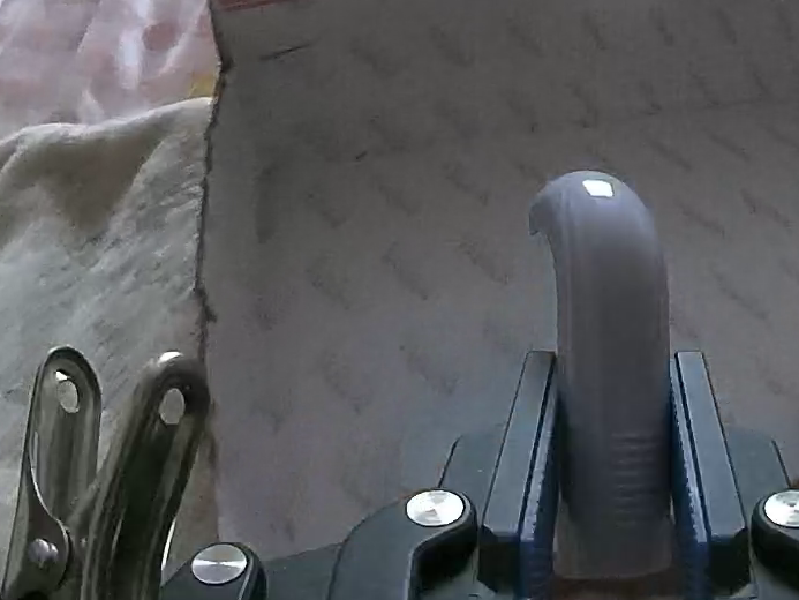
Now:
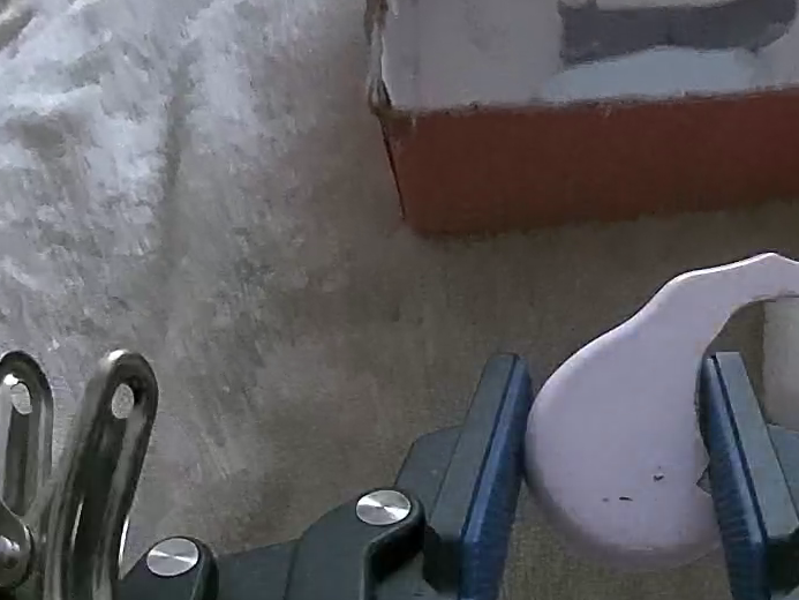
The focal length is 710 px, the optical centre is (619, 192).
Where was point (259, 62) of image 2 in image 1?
hidden
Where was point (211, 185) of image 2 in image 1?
hidden
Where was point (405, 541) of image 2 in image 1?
on the gripper
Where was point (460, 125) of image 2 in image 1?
hidden
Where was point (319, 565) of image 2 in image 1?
on the gripper
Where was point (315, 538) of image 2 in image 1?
on the gripper
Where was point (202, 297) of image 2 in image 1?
out of view
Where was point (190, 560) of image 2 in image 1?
on the gripper
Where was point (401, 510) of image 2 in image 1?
on the gripper
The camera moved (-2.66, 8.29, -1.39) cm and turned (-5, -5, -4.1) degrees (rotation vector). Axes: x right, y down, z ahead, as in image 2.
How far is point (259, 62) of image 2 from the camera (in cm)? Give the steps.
In image 1: hidden, so can't triangulate
Depth by eye ~ 21.2 cm
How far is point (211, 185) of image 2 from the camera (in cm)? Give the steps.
In image 1: hidden, so can't triangulate
Depth by eye ~ 18.0 cm
